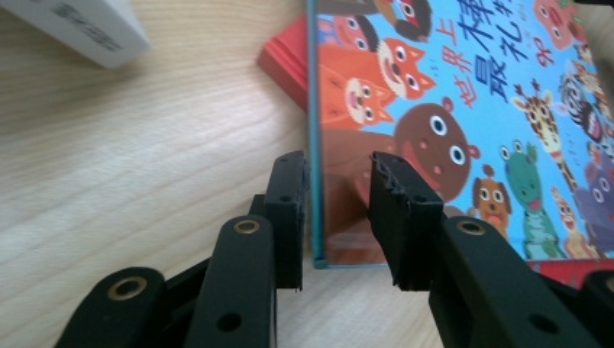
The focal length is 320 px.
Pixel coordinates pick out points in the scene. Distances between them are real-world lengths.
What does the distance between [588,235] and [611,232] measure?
2.7 cm

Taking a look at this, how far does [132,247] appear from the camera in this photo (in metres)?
0.094

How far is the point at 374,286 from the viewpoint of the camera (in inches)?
5.09

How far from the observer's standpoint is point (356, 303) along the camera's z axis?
0.124 metres

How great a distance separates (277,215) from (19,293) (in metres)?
0.071

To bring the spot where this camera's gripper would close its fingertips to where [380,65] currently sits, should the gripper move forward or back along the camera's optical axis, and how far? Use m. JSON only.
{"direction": "forward", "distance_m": 0.019}

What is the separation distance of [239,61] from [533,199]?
162 mm

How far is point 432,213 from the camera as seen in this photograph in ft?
0.236

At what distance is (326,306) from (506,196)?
0.105 meters

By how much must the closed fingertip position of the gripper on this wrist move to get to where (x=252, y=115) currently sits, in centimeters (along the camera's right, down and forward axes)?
(-3.1, -2.5, 1.2)

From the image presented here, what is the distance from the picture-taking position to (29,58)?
9.4 cm

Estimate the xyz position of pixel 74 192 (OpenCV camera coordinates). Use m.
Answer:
(-0.068, 0.005, 0.091)

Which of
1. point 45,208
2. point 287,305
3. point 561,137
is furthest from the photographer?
point 561,137

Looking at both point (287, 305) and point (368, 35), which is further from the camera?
point (368, 35)

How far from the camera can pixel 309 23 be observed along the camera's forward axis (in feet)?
0.400

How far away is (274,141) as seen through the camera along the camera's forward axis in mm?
125

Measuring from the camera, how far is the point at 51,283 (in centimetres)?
8.3

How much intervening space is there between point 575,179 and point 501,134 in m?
0.066

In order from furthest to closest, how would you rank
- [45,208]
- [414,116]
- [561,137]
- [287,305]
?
[561,137]
[414,116]
[287,305]
[45,208]

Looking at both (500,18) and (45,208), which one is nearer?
(45,208)

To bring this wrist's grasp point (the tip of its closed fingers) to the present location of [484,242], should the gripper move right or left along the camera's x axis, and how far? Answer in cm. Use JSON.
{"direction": "right", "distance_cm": 2.7}

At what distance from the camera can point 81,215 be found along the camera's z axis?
9.0 cm

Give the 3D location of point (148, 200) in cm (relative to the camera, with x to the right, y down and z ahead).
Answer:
(-5.0, 0.8, 9.9)

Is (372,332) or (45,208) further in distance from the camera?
(372,332)

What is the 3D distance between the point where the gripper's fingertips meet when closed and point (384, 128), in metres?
0.030

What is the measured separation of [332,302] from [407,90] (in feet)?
0.303

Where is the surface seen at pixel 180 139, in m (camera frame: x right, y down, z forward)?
(-0.044, -0.012, 0.108)
